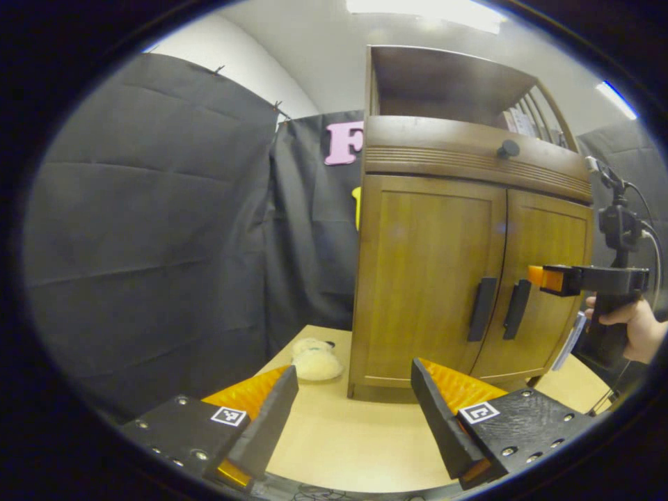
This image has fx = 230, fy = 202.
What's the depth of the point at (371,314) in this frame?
about 38.6 cm
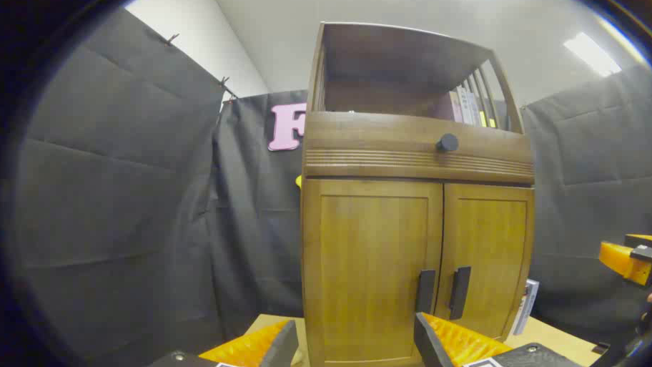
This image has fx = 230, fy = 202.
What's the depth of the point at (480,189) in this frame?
about 36.9 cm
